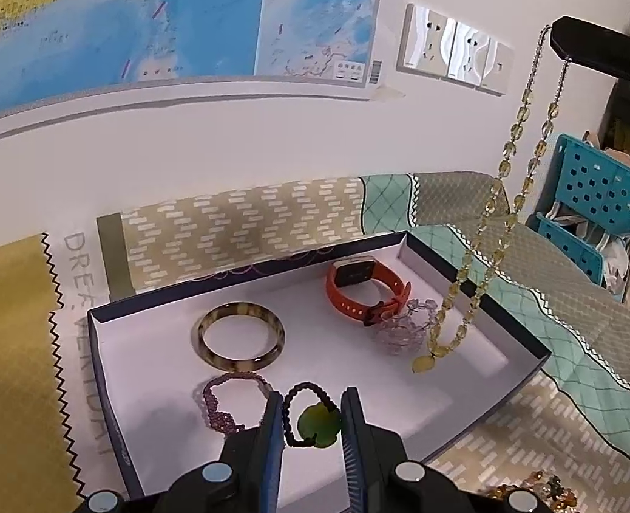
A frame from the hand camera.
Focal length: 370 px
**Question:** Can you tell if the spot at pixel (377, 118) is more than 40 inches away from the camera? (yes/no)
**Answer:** no

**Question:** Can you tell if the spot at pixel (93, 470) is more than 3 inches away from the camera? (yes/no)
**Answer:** yes

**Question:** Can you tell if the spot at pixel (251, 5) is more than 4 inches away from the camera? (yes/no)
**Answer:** yes

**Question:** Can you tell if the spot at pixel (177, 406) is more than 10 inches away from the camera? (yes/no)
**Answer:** no

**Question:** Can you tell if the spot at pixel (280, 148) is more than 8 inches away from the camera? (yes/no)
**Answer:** yes

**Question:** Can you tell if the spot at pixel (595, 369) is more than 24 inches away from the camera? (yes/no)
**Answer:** no

